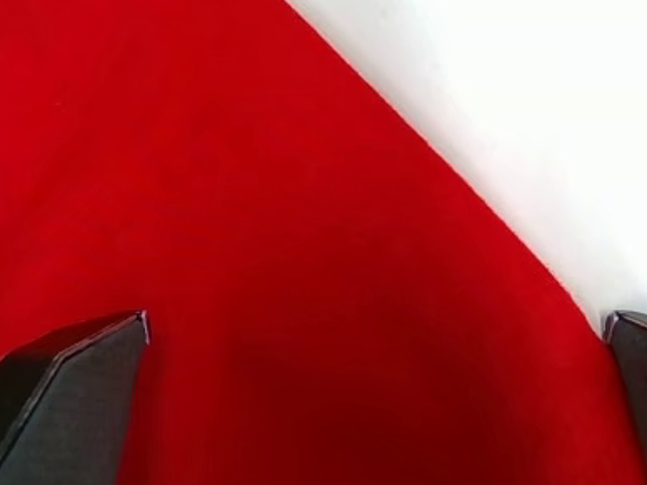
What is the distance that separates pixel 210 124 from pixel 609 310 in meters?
0.069

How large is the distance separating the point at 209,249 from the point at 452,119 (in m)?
0.044

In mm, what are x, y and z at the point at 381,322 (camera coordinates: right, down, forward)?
(9, 12, 97)

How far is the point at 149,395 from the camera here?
102mm

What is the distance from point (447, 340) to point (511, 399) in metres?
0.012

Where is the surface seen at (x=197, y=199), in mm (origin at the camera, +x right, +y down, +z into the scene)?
(-20, -7, 106)

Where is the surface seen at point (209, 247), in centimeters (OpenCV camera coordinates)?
(-1.8, 0.1, 10.4)

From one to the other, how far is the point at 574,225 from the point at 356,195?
0.034 metres

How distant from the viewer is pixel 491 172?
0.102 m

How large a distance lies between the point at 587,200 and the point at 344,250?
0.127 feet

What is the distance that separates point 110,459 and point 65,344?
1.8cm

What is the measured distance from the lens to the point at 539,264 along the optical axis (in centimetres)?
9.6

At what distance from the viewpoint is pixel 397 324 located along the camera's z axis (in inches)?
3.79

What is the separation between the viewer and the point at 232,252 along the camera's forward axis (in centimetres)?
10.4

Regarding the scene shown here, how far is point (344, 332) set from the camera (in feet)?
0.322

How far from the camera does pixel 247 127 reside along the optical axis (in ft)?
0.346

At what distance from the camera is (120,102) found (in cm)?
11.0

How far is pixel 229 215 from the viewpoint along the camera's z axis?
104mm
